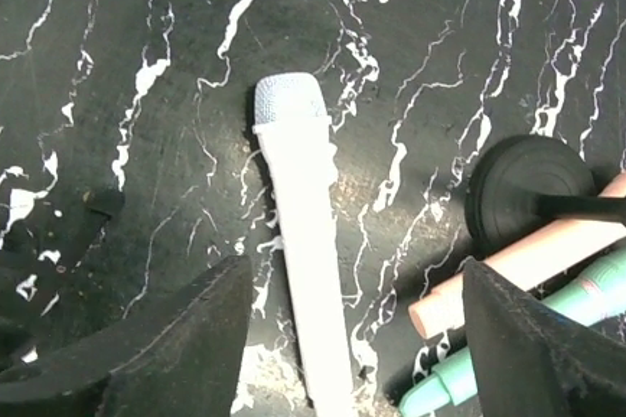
Tell me how much farther the gripper must advance to line up with the teal-green microphone located at (622, 277). Tell me briefly. -> 5.9 inches in the pointing direction.
Would lining up on the teal-green microphone located at (622, 277) mean heading right? Reply YES or NO. -> YES
